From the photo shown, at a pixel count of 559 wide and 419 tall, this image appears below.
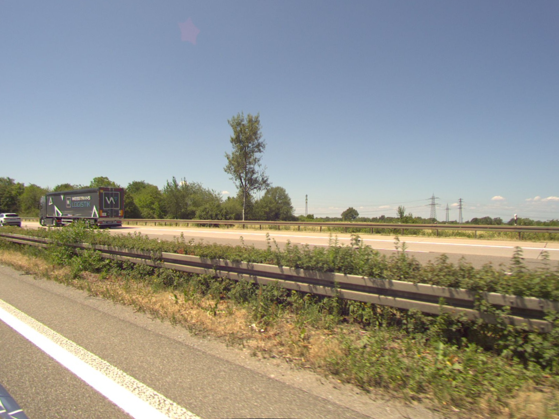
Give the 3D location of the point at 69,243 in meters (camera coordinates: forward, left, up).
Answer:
(9.25, 5.72, -0.91)

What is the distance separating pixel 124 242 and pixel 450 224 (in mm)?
18074

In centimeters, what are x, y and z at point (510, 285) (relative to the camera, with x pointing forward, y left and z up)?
(333, -213, -68)

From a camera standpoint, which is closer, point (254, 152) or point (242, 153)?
point (242, 153)

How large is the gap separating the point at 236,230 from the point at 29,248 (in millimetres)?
19471

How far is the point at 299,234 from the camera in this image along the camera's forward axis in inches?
998

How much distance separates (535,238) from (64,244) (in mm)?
22508

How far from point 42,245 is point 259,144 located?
2593 centimetres

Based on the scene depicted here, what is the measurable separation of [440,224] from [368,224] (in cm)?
433

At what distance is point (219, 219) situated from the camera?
36.5 m

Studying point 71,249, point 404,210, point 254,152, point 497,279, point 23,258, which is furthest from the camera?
point 254,152

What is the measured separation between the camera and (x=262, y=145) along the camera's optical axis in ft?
115

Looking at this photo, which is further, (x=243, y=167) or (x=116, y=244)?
(x=243, y=167)

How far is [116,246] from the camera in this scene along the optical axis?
7.70 m

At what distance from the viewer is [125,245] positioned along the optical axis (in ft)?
24.2

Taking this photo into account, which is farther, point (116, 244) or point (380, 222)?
point (380, 222)

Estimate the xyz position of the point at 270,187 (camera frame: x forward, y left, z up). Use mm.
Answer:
(37337, 1038, 2338)

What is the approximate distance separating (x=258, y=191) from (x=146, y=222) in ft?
45.2

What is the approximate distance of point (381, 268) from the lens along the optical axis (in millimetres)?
9645

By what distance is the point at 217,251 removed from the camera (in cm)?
1427

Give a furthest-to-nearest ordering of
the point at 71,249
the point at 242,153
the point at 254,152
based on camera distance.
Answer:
the point at 254,152, the point at 242,153, the point at 71,249

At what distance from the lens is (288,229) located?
3012cm

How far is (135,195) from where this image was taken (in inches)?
1316
